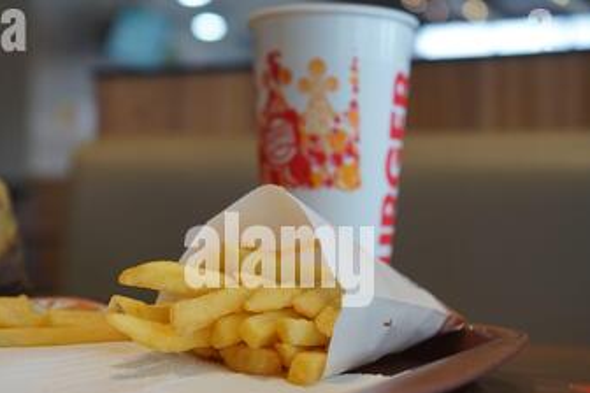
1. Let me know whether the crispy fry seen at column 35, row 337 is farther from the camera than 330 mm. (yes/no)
yes
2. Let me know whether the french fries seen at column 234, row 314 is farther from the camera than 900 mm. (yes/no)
no
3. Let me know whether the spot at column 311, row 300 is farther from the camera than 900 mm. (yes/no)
no
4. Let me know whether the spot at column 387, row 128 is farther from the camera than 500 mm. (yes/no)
yes
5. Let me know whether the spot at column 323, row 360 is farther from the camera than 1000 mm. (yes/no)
no
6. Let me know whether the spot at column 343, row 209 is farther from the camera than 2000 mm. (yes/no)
no
